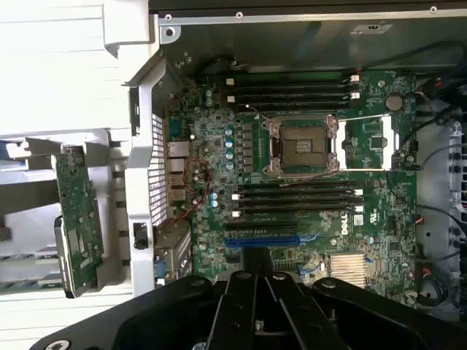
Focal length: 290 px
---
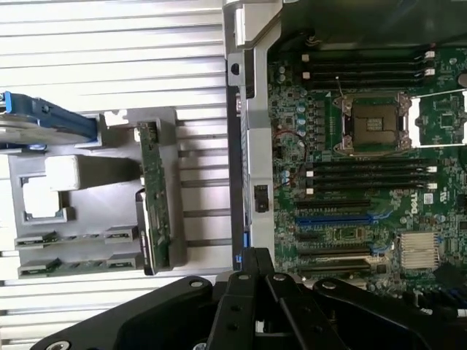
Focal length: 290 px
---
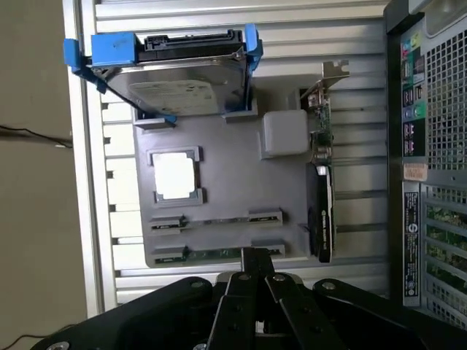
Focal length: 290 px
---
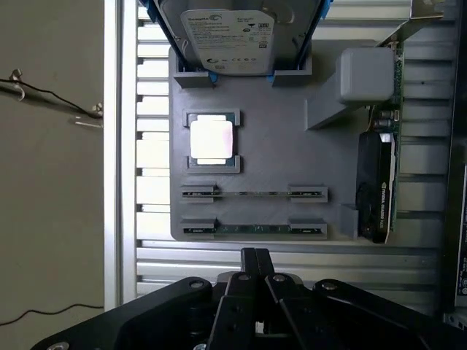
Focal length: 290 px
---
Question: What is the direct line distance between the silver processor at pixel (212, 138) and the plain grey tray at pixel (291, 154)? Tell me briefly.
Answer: I'd say 83 millimeters.

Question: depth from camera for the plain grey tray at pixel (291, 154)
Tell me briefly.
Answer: Estimated at 298 millimeters.

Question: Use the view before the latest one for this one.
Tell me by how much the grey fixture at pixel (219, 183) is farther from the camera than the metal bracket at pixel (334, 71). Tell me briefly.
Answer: I'd say 124 millimeters.

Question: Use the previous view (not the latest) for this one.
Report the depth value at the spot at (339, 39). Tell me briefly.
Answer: About 331 millimeters from the camera.

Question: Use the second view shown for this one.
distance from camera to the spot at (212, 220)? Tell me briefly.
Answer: The depth is 383 millimeters.

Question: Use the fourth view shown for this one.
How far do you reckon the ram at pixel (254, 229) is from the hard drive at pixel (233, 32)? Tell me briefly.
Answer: Straight line: 181 millimeters.

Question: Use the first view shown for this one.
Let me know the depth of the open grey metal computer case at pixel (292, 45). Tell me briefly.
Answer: The depth is 274 millimeters.

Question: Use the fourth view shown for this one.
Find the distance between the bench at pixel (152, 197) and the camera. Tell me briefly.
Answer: Around 316 millimeters.

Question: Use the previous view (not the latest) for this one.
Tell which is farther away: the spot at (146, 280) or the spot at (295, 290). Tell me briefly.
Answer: The spot at (146, 280), by depth.

